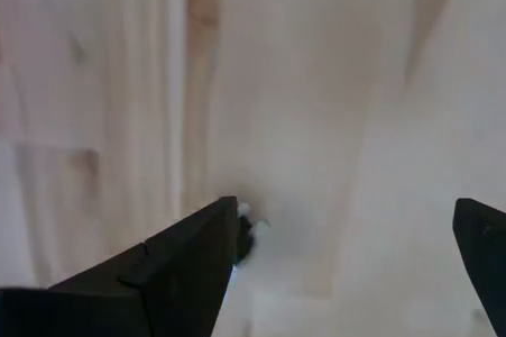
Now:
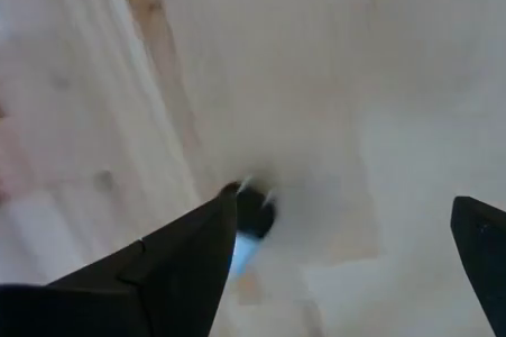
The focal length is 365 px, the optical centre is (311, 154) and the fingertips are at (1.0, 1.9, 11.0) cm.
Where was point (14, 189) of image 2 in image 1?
out of view
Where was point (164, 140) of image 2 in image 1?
[168, 143]
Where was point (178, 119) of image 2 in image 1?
[191, 129]
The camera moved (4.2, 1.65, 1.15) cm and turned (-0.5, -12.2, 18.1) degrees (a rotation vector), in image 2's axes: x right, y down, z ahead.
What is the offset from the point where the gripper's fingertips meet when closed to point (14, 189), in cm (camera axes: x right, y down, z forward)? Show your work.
Same point in image 1: out of view, so can't triangulate
Estimated depth ≈ 19.9 cm
Right of the camera ≈ -16.5 cm
Down from the camera ≈ 1.9 cm
From the fingertips = (right, down, depth) − fingertips = (-16.5, 1.9, 19.9) − (1.0, 1.9, 11.0) = (-17.5, 0.0, 8.9) cm
Would the fingertips close on that exact spot? no
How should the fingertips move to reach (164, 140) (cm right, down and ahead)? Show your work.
Same point in image 1: (168, 143)
Lens distortion: small
Corrected for the turn = (168, 143) rotated by (0.5, 12.2, -18.1) degrees = (254, 171)
Shift in x = 254 − 164 = 90 px
Pixels from centre = 254 − 311 = -57 px
Depth = (focal length × move right − pixels from centre × move ahead) ÷ shift = (365 × 4.2 − (-57) × 1.15) ÷ 90 = (1533 − (-65.55)) ÷ 90 = 1598.55 ÷ 90 = 17.8 cm
Right of the camera = (x − centre x) × depth ÷ focal length = (164 − 311) × 17.8 ÷ 365 = -7.2 cm
Down from the camera = (y − centre y) × depth ÷ focal length = (140 − 154) × 17.8 ÷ 365 = -0.7 cm
From the fingertips = (right, down, depth) − fingertips = (-7.2, -0.7, 17.8) − (1.0, 1.9, 11.0) = (-8.2, -2.6, 6.8) cm
Would the fingertips close on that exact spot? no
